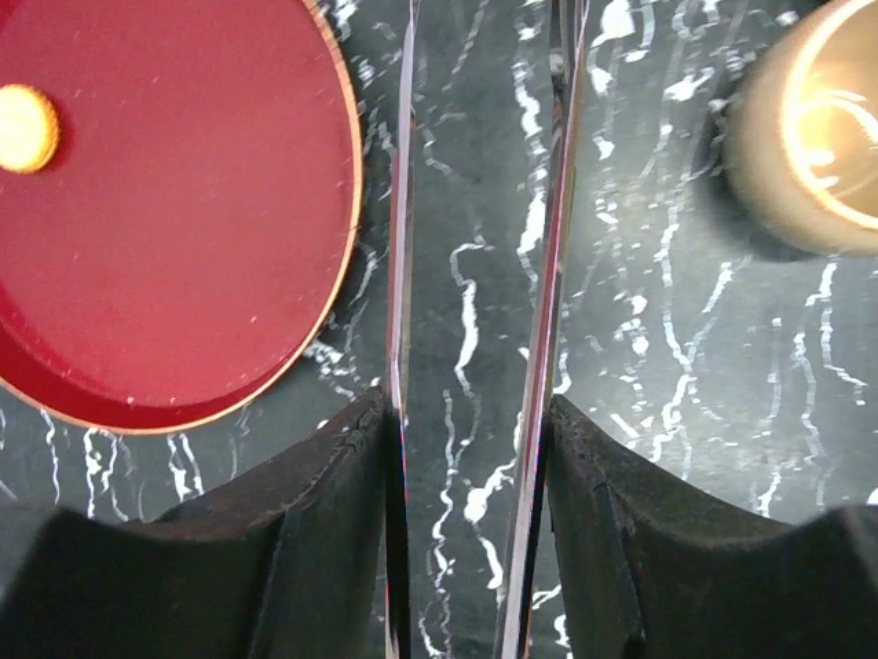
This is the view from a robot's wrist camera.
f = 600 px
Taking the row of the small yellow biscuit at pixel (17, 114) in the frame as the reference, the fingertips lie below it.
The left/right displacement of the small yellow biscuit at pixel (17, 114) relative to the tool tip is 268 mm left.
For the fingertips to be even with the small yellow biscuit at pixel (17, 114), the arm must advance 240 mm.
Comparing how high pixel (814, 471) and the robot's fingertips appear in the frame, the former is lower.
